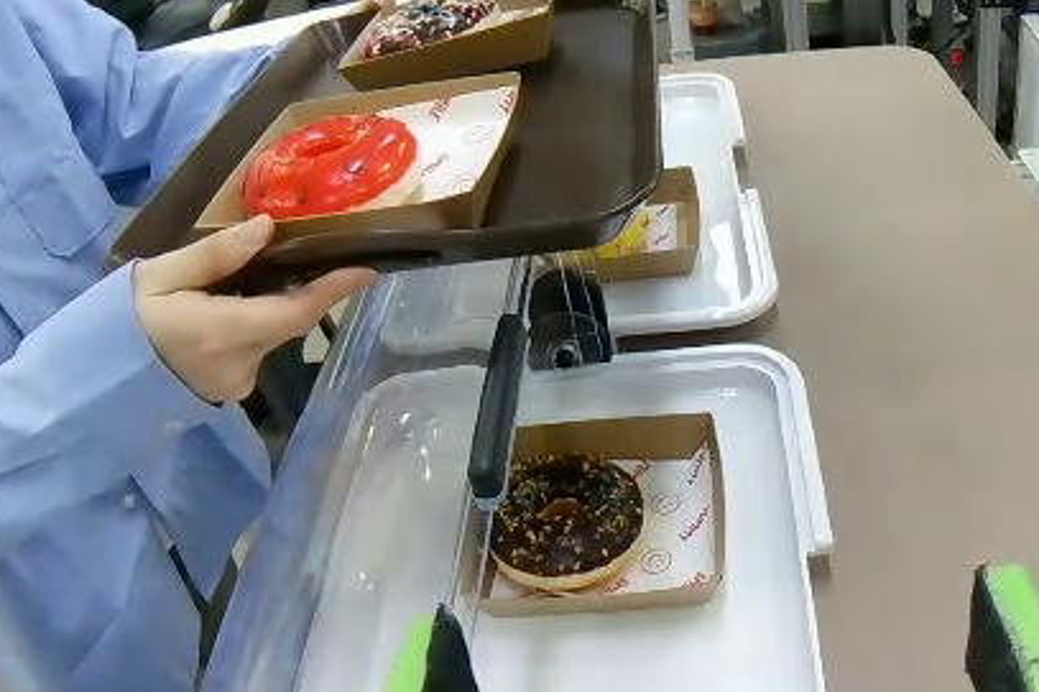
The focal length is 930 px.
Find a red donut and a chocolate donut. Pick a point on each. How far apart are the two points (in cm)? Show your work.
Red donut: at (343, 162), depth ≈ 44.5 cm
Chocolate donut: at (570, 511), depth ≈ 51.8 cm
Gap in the image plane ≈ 21.7 cm
Depth gap = 51.8 − 44.5 = 7.3 cm
Total distance = √(gap in the image plane² + depth gap²) = √(21.7² + 7.3²) = 22.9 cm
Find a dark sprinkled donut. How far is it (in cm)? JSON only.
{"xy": [445, 14], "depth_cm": 59.6}
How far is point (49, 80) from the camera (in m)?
0.52
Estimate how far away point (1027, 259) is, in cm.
70.4
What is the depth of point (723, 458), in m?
0.56
